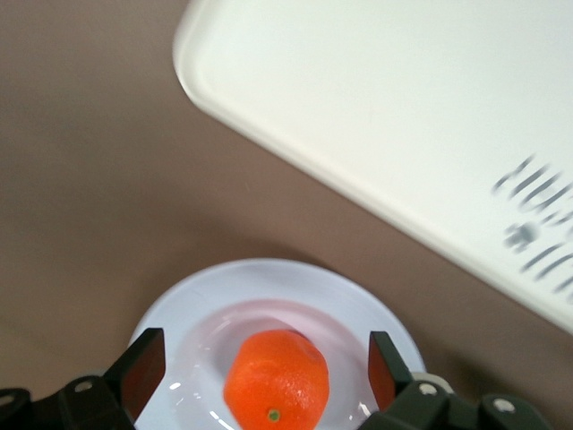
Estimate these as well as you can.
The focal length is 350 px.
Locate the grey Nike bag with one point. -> not in frame
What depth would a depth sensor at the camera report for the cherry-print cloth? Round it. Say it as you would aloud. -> not in this picture
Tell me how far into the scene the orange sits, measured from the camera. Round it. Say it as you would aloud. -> twenty-one centimetres
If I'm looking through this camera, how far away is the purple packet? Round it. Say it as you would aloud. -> can't see any purple packet
